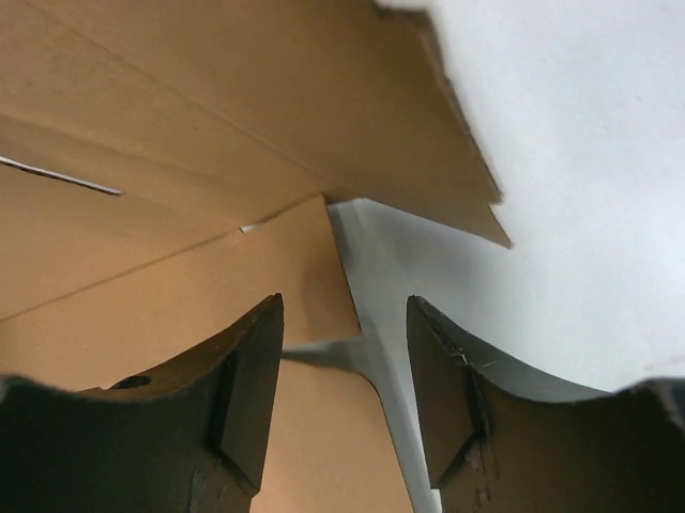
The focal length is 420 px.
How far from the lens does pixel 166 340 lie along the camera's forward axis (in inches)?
8.81

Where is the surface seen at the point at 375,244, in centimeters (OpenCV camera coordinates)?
(1.4, -0.4, 17.6)

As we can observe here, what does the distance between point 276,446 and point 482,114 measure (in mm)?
173

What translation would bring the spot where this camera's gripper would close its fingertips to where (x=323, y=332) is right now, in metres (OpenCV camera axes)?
(-0.007, 0.017, 0.035)

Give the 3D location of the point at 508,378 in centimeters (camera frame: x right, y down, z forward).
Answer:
(3.1, 2.3, 7.7)

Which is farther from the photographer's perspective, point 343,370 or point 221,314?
point 221,314

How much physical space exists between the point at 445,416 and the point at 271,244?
0.123 meters

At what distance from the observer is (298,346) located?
194 millimetres

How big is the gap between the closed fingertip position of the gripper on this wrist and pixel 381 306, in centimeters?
3.3

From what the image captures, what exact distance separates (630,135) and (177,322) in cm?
21.3

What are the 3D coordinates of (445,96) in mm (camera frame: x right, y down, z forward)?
(39, -60, 159)

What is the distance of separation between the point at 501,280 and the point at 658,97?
0.253 ft

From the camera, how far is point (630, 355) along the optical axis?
0.143 m

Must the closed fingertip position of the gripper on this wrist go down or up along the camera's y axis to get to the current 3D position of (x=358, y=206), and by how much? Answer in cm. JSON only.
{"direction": "up", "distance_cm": 3.7}

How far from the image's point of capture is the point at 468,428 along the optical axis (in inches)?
2.89

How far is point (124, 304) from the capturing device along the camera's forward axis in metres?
0.234

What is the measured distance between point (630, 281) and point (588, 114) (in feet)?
0.192

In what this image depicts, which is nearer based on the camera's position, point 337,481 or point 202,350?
point 202,350

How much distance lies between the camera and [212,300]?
209 millimetres

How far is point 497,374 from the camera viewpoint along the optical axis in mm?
79

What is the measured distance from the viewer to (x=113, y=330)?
24.0 centimetres

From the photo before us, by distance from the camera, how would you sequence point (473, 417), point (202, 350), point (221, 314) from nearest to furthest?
point (473, 417)
point (202, 350)
point (221, 314)

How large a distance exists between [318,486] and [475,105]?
0.180m

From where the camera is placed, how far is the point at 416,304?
0.438ft

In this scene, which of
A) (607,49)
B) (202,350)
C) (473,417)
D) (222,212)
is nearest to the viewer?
(473,417)

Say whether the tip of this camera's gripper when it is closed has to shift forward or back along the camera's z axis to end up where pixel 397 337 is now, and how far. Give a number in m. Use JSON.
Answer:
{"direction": "forward", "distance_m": 0.026}

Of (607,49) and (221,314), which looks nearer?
(607,49)
